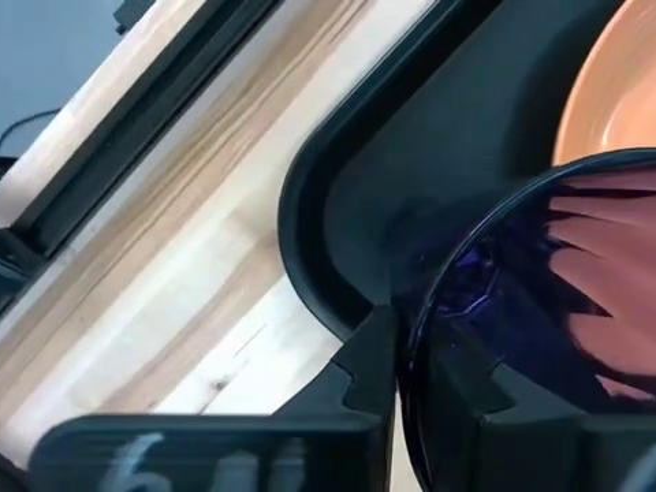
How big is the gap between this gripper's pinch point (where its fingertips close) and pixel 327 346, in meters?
0.145

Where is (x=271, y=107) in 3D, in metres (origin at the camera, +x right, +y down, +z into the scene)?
(-0.028, -0.070, 0.226)

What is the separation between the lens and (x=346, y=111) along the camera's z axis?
0.206 metres

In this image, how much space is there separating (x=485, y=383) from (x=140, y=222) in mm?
213

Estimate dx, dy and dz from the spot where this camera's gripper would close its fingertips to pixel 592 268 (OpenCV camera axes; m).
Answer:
(0.062, -0.013, 0.021)

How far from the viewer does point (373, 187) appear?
0.231 m

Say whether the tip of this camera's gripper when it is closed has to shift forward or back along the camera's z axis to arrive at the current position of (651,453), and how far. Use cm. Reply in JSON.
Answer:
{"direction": "back", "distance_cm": 7.4}

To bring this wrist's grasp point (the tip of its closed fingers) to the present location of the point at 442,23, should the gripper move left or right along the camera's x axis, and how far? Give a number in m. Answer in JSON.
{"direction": "right", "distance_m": 0.033}

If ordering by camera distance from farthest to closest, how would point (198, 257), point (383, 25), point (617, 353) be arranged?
point (198, 257) > point (383, 25) > point (617, 353)

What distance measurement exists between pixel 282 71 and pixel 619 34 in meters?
0.157

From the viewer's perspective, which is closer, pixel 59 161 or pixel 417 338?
pixel 417 338

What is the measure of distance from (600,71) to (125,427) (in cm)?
22.9

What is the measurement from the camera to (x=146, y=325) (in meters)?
0.247

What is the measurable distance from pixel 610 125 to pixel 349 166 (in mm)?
136

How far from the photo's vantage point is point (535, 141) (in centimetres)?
22.6

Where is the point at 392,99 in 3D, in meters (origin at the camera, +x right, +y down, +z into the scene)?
(0.032, -0.072, 0.215)

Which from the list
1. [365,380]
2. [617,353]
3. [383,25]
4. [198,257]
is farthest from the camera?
[198,257]

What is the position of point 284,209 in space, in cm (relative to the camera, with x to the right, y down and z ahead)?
(-2.0, -1.7, 21.4)

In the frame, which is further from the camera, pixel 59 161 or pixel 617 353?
pixel 59 161

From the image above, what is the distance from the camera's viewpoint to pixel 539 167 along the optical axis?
22.7cm

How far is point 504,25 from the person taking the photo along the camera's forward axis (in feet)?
0.713

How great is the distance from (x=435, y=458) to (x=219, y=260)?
18.2cm

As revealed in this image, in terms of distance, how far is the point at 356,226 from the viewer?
234mm

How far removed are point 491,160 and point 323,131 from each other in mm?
91

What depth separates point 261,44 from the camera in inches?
8.71

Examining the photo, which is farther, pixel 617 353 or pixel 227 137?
pixel 227 137

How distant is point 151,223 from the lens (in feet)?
0.778
